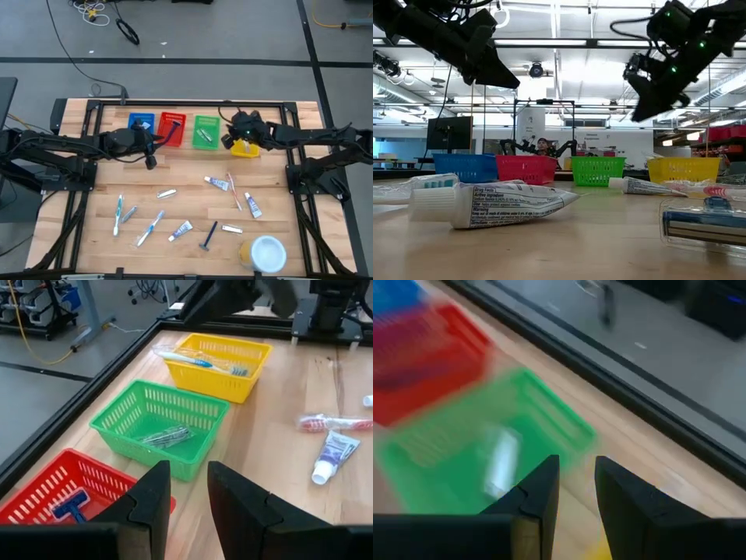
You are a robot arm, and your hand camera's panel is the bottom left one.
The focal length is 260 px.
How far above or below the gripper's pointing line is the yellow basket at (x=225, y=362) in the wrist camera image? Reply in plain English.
You need 0.007 m up.
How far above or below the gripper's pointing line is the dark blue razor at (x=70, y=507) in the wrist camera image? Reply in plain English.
You need 0.130 m down.
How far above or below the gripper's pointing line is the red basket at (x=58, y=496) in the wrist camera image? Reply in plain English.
You need 0.122 m down.
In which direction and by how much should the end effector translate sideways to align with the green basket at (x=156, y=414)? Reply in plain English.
That's 0.027 m left.
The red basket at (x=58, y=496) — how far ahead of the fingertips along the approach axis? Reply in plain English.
0.163 m.
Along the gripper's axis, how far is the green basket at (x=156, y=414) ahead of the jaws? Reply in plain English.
0.299 m along the approach axis.
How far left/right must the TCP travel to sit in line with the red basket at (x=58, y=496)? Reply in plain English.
Roughly 0.136 m left for the red basket at (x=58, y=496).
